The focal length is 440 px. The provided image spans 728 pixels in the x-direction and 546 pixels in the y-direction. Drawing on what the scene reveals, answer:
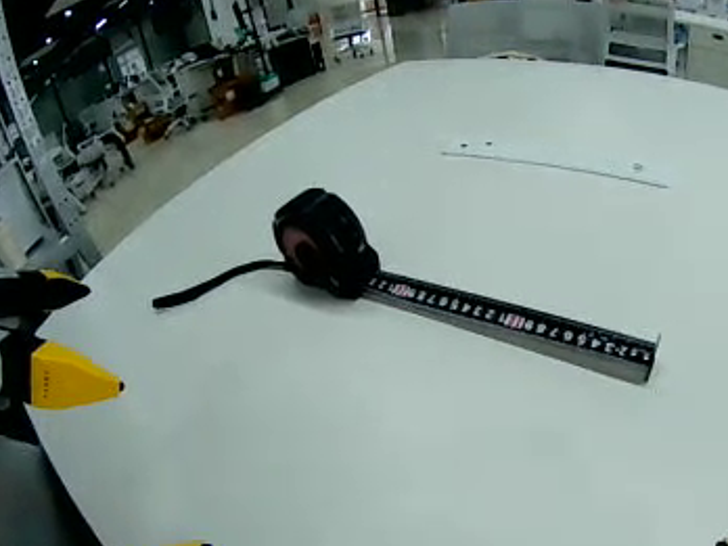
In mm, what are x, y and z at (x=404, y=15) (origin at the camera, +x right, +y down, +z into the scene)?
(376, -3887, 5862)

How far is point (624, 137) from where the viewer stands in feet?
1.766

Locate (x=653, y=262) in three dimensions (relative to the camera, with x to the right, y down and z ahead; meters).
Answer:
(0.249, -0.017, 0.327)

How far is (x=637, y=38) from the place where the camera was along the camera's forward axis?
2.312 metres

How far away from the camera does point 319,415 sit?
0.971 ft

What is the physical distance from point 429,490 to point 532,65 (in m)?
1.005

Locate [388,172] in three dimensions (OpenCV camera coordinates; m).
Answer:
(0.028, -0.132, 0.572)

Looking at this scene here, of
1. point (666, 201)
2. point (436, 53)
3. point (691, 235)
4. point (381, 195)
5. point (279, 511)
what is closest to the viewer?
point (279, 511)

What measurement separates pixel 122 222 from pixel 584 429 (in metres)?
3.532

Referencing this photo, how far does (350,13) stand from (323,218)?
621.1 cm

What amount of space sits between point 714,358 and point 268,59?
5354 millimetres

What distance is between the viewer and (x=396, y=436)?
0.267m

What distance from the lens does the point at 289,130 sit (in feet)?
2.780

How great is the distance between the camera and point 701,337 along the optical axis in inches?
9.97

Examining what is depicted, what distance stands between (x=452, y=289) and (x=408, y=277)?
0.044m

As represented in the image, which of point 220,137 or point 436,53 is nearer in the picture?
point 220,137

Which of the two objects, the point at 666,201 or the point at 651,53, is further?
the point at 651,53

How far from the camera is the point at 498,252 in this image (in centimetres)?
38.6

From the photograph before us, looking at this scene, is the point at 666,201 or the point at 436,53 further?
the point at 436,53

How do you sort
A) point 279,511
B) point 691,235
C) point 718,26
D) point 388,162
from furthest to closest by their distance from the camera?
point 718,26, point 388,162, point 691,235, point 279,511

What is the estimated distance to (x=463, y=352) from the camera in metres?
0.306

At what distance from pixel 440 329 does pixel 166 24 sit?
628.1cm

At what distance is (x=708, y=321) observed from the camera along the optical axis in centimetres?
26.3
